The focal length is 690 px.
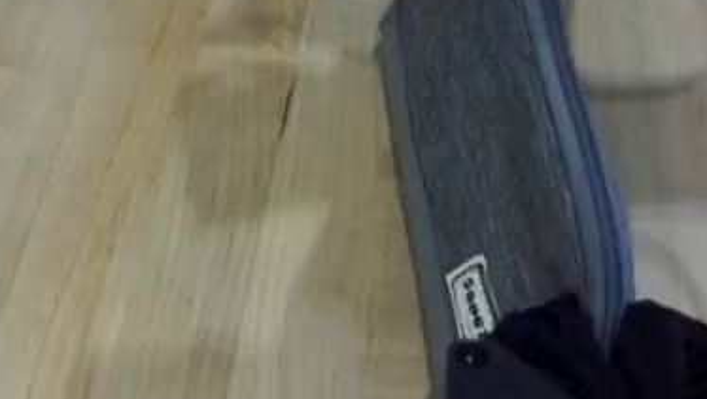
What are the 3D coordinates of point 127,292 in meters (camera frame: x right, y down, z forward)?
(-0.089, 0.038, 0.285)

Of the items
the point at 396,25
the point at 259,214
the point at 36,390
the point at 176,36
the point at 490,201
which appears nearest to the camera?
the point at 490,201

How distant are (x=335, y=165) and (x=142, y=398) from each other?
125mm

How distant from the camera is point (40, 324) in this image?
0.914ft

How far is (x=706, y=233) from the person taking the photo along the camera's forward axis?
0.30 meters

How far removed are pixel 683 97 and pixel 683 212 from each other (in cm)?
6.6

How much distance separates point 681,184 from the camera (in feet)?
1.01

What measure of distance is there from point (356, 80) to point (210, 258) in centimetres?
11.0

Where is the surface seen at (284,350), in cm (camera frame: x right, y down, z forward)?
(-2.7, 6.0, 27.2)

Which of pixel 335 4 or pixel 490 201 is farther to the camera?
pixel 335 4

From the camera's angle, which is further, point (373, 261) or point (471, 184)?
point (373, 261)

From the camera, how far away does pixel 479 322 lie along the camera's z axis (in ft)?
0.74

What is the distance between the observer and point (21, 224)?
300 millimetres

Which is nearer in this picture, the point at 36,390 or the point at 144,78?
the point at 36,390

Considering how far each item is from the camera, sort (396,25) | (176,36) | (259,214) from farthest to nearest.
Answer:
(176,36)
(396,25)
(259,214)

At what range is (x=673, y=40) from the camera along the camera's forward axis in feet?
1.15

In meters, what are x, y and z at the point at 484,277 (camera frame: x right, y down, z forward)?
(0.044, 0.026, 0.224)

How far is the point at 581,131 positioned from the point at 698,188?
0.484 feet

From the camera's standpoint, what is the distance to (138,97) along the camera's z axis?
33.0 cm

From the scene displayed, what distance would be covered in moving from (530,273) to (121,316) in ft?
0.54

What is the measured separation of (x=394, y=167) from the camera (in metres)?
0.31

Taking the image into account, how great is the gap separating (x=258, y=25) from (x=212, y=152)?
0.07 meters

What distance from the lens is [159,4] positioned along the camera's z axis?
357 millimetres
